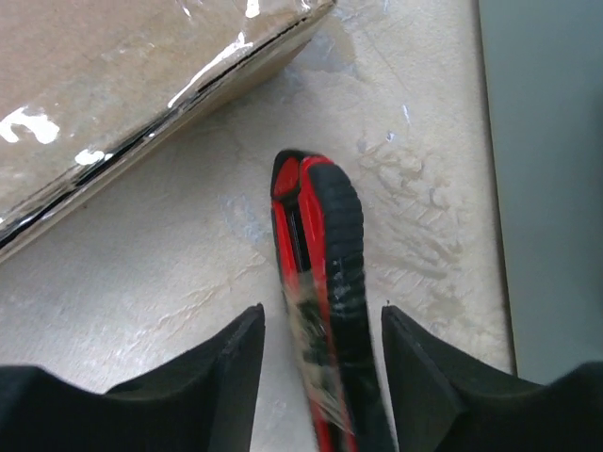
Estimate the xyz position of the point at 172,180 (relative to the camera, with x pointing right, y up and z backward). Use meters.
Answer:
(-0.049, 0.017, -0.160)

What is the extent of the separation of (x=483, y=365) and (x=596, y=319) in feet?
0.275

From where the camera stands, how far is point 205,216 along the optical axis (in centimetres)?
16.5

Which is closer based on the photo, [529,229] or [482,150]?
[529,229]

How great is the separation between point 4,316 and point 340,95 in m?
0.152

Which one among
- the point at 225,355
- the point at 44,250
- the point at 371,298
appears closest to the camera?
the point at 225,355

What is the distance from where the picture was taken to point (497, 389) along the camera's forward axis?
62 millimetres

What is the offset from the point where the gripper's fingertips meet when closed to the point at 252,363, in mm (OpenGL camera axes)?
(-22, -9, 35)

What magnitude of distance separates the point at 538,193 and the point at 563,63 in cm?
4.8

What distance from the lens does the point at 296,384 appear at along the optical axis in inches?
7.17

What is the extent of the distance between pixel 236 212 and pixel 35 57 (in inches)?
3.45

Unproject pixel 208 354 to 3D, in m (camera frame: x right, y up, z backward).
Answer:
(-0.021, -0.029, -0.092)

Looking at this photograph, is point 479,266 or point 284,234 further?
point 479,266

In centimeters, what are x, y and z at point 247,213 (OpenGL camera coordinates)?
(-2.2, 0.5, -16.8)

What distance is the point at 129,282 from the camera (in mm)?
162

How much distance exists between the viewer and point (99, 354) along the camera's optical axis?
162mm

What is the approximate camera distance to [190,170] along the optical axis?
161 mm

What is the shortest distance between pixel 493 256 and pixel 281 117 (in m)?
0.123

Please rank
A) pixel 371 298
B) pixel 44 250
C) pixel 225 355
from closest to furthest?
pixel 225 355, pixel 44 250, pixel 371 298

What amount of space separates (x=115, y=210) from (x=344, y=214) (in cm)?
8.7

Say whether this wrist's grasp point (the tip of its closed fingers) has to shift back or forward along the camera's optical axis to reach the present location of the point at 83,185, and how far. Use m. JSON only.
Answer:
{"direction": "back", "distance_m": 0.050}

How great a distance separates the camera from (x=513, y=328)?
19.4 cm

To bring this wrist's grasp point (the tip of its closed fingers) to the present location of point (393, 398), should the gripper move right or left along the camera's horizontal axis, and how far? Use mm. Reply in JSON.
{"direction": "right", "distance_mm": 18}

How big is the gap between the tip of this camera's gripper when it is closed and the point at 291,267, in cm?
1.8

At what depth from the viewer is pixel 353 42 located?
168 mm

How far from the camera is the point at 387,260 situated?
184 mm
